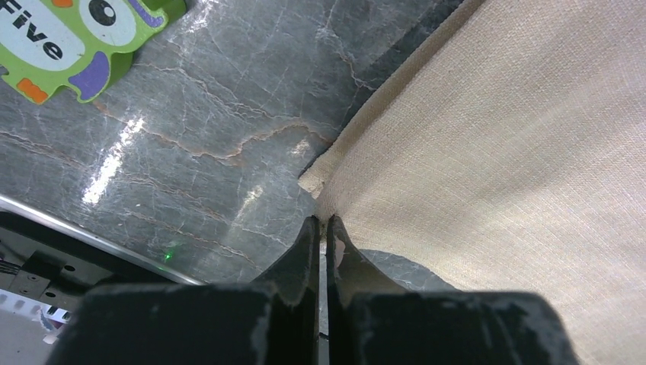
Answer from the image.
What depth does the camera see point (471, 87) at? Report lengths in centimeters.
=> 11.8
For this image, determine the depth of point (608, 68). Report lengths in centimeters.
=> 11.4
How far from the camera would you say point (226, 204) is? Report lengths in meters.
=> 0.185
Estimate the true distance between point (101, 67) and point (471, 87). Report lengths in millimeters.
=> 134
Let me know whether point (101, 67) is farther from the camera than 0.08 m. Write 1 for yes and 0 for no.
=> 1
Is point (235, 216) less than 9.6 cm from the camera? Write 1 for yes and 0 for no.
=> 0
